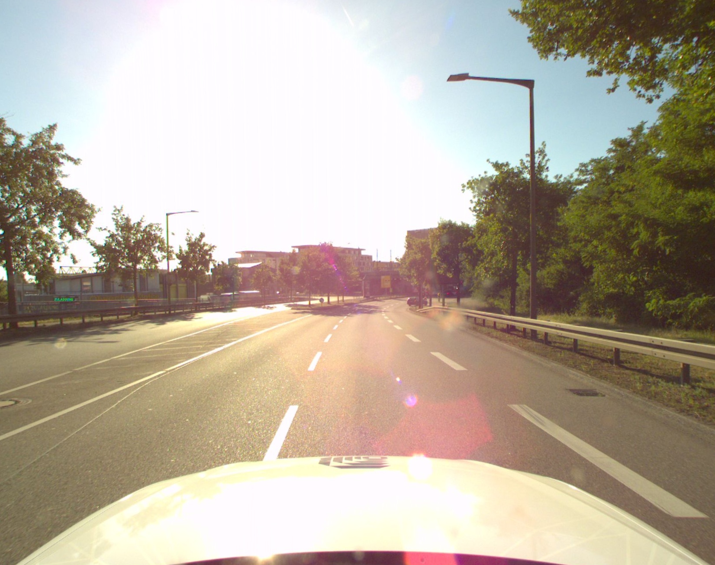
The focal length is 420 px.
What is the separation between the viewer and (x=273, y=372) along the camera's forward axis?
868cm

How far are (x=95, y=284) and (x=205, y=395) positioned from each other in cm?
5515

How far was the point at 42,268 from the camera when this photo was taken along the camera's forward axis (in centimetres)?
2008

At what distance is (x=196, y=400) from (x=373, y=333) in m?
12.7

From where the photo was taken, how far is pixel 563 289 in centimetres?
2603

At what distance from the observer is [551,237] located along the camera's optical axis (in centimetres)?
1738

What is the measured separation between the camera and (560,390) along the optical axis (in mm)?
6938

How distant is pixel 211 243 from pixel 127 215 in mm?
14372

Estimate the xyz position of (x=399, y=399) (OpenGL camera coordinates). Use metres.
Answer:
(0.62, -1.74, -6.22)

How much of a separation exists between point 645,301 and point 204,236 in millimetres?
37252

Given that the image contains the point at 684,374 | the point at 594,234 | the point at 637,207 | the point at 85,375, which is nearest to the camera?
the point at 684,374

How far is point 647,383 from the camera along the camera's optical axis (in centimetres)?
648

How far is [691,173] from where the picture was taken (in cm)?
1300

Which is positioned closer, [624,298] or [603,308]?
[624,298]

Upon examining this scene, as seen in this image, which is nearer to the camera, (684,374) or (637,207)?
(684,374)

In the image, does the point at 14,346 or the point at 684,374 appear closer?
the point at 684,374

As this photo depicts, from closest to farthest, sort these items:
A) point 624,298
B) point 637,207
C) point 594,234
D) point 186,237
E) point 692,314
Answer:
point 692,314 → point 637,207 → point 624,298 → point 594,234 → point 186,237

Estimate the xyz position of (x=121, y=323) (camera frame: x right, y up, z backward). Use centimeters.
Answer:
(-1427, -244, -2494)

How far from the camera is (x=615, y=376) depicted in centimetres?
730

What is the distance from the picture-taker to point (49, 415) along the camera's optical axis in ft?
18.1

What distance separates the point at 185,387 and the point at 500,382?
5.60 meters

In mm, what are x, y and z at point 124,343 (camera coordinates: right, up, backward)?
(-8096, -2109, -14290)

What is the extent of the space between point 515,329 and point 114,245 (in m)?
27.6
